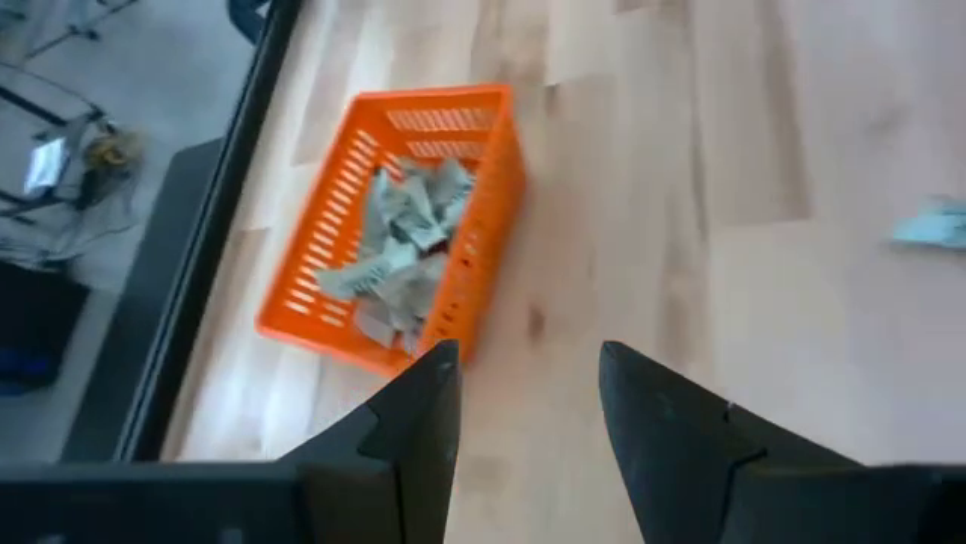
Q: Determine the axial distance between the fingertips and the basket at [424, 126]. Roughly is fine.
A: 8 inches.
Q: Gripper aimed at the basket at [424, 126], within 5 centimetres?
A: No.
